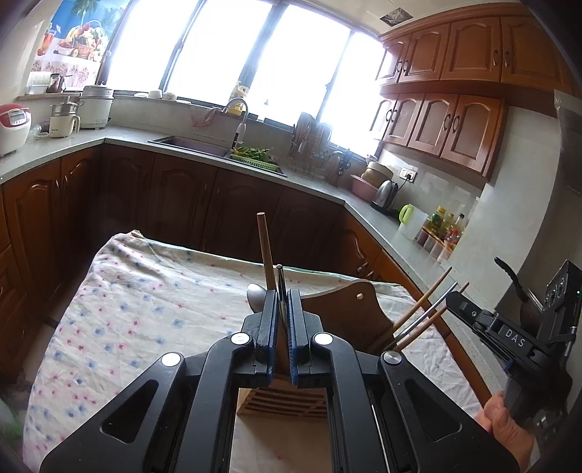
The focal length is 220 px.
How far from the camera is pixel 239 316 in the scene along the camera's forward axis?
0.33m

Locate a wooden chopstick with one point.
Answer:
(266, 250)

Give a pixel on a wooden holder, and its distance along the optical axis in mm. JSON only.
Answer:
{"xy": [280, 400], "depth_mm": 170}

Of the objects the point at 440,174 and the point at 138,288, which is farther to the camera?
the point at 440,174

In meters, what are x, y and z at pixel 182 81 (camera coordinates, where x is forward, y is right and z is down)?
(1.333, -0.853, -1.255)

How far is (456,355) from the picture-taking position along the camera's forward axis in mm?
417

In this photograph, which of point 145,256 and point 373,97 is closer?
point 145,256

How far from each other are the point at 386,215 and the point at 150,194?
1433 millimetres

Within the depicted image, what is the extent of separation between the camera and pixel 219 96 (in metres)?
1.46

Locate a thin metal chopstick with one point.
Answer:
(280,287)

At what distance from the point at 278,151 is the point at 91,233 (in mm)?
1396

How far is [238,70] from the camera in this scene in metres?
1.39

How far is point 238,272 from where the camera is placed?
1.397 ft

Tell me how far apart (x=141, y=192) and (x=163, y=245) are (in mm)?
863

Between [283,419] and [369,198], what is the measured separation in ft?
4.96

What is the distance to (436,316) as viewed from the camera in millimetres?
183

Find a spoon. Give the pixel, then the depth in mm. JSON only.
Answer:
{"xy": [256, 296], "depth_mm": 151}

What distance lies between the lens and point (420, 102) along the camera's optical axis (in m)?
1.05

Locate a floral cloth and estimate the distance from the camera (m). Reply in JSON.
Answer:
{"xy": [145, 291], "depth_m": 0.288}

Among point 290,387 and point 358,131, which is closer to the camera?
point 290,387

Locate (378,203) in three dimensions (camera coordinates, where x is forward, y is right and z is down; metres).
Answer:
(1.387, 0.574, -0.213)

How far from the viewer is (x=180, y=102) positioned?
1.26 meters
